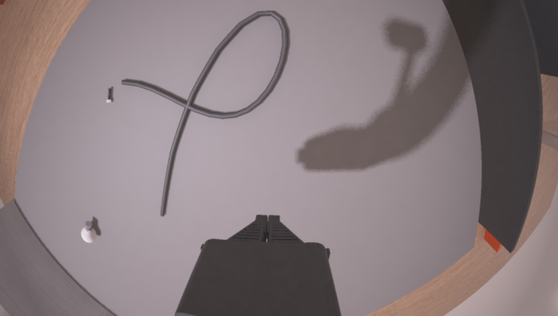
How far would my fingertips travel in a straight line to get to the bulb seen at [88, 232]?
0.410 meters.
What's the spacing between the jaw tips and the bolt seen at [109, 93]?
0.277 meters.
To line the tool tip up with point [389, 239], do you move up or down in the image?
Down.
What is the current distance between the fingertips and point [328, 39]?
0.211 meters.
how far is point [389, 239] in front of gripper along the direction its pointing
0.105 meters.
